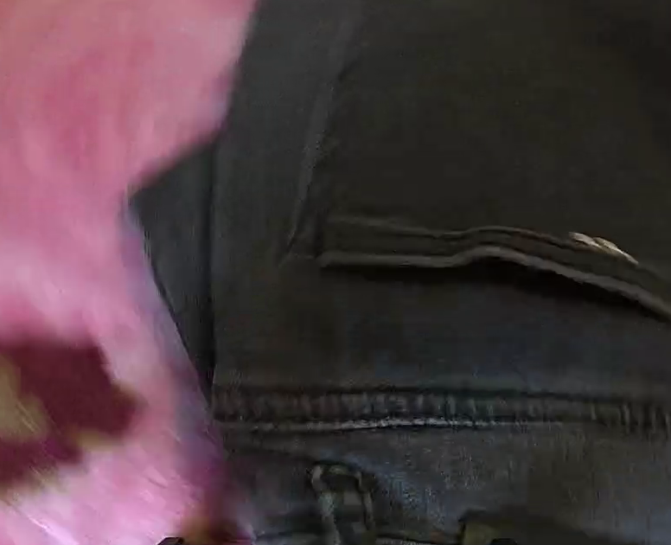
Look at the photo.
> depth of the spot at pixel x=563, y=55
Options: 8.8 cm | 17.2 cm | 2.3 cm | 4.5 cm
17.2 cm
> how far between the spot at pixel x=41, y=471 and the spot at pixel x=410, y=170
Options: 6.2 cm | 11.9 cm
11.9 cm
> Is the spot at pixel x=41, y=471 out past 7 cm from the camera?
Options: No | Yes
Yes
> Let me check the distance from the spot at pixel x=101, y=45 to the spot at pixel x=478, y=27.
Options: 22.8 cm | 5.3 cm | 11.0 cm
11.0 cm
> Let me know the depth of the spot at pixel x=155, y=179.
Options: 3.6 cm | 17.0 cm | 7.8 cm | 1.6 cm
17.0 cm
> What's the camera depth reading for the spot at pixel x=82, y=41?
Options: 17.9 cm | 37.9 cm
17.9 cm
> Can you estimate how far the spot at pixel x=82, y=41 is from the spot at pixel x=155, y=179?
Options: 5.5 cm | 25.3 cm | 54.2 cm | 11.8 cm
5.5 cm
